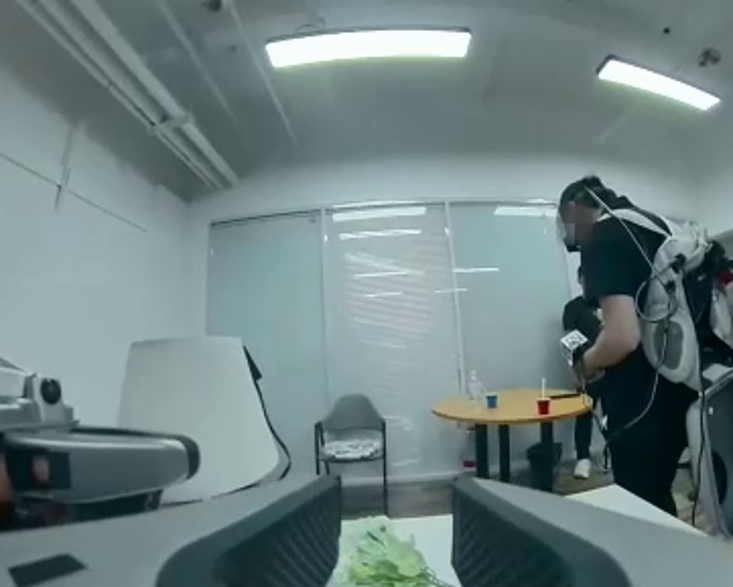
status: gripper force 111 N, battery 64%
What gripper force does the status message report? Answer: The status message reports a gripper force of 111 N.
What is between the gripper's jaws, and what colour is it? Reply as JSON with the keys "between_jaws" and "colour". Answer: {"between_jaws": "leafy-looking item", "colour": "pale green"}
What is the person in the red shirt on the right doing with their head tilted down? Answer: The person on the right is wearing a black shirt, not a red one, and seems to be looking down.
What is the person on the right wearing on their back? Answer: A light-coloured backpack with cables
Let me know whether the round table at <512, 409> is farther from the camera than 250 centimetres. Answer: no
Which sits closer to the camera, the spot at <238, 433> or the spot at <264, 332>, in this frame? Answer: the spot at <238, 433>
